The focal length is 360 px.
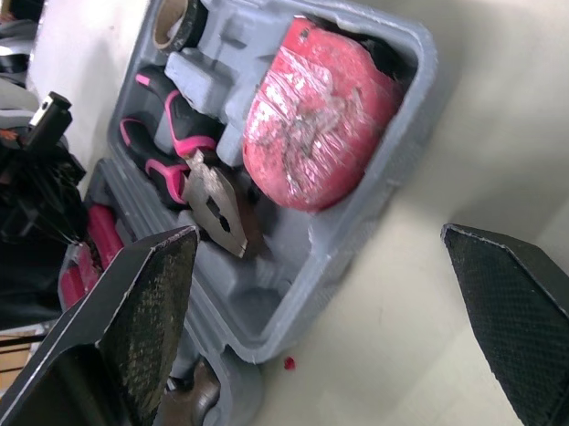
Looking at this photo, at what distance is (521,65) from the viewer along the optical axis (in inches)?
3.25

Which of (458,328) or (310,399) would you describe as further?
(310,399)

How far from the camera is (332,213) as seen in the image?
102 mm

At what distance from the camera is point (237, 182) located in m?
0.145

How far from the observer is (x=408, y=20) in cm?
8.5

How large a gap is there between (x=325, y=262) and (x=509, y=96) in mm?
63

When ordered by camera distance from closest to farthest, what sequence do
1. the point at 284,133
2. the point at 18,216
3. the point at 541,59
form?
1. the point at 541,59
2. the point at 284,133
3. the point at 18,216

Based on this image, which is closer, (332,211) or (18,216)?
(332,211)

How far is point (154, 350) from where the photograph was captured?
2.74 inches

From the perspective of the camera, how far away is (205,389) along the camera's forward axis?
0.443 feet

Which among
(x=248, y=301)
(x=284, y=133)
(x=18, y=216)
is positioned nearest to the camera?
(x=284, y=133)

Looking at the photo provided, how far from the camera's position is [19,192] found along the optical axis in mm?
237

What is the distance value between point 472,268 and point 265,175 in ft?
0.219

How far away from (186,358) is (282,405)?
0.051 m

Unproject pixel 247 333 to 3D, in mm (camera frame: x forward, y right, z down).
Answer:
(125, -13, 43)

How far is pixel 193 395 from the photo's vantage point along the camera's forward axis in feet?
0.464

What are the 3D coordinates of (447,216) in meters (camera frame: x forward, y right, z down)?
(0.094, 0.043, 0.001)

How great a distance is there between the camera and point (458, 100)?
92 mm

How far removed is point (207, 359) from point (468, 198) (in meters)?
0.107

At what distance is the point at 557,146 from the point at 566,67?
0.68 inches

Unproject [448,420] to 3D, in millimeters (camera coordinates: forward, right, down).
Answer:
(88, 42, 53)

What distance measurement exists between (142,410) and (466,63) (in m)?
0.109
